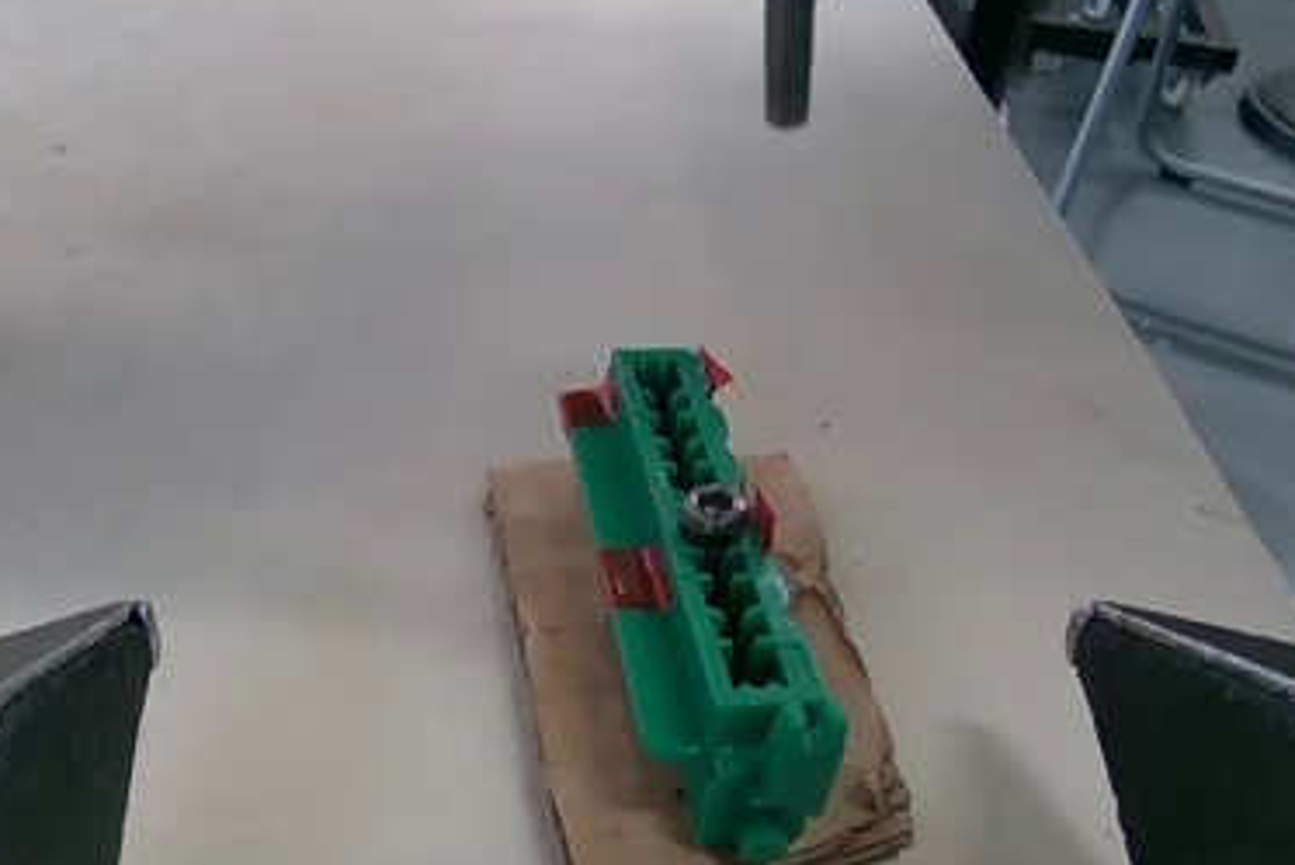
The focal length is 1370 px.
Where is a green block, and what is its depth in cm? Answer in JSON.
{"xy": [730, 696], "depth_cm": 9.6}
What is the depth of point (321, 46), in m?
0.211
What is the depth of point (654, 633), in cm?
11.0
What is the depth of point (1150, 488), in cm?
13.9
